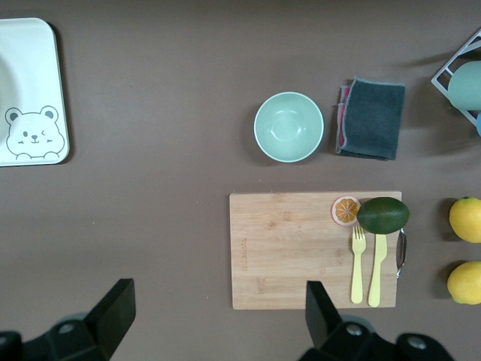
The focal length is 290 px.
Estimate how much forward motion is left before the fingertips draw even with the orange slice. 386 mm
Please estimate the fingertips' distance from the cutting board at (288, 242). 423 mm
so is the orange slice left of the tool tip or what
Yes or no? no
